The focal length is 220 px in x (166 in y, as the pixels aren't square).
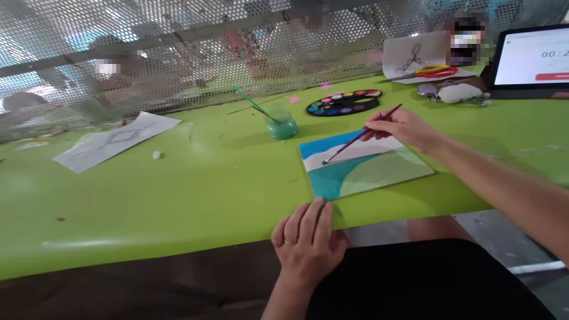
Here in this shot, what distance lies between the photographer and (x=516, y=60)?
0.38 m

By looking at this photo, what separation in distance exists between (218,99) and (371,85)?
1.795 ft

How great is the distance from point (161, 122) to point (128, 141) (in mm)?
120

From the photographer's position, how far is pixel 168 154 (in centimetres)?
57.5

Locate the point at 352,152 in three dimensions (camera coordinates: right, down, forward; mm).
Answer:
(123, -17, 377)

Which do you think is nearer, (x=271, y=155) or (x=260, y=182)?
(x=260, y=182)

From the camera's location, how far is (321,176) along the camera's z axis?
353 mm

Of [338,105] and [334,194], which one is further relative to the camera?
[338,105]

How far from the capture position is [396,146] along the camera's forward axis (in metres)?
0.36

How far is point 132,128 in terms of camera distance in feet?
2.55

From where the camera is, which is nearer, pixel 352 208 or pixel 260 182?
pixel 352 208

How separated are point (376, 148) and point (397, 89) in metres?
0.33

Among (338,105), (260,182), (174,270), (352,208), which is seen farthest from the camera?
(174,270)

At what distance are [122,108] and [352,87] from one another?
0.92 m

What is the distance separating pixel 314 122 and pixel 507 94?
43.5 cm

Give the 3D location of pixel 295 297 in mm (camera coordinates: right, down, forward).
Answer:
(17, 235, 298)

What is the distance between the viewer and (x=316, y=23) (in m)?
1.12

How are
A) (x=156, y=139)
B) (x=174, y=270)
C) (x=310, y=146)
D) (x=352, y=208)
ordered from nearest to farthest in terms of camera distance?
1. (x=352, y=208)
2. (x=310, y=146)
3. (x=156, y=139)
4. (x=174, y=270)

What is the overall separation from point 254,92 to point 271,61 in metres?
0.38

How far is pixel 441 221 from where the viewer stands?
0.52 metres

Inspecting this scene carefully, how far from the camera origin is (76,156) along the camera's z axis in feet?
2.33

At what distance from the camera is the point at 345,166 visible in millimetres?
354

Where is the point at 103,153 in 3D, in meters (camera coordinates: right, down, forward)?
(-0.494, -0.027, 0.679)
